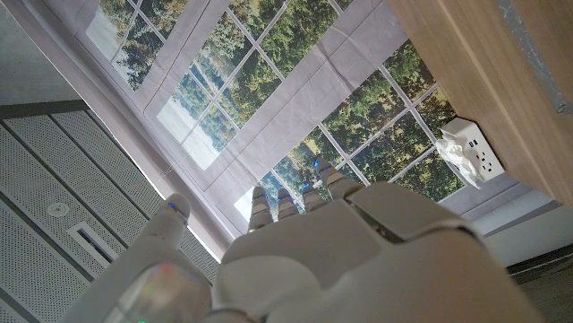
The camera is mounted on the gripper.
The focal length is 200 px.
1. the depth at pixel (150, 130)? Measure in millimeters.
Depth: 695 millimeters.
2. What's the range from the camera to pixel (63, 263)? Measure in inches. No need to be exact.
Roughly 36 inches.
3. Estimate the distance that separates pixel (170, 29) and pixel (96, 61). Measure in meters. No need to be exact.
0.31 meters
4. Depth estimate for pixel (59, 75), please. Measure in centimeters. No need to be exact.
Depth: 125 centimeters.
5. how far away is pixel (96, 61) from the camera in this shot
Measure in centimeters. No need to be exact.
Looks like 67 centimeters.
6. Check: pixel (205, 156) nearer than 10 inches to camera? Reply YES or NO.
NO
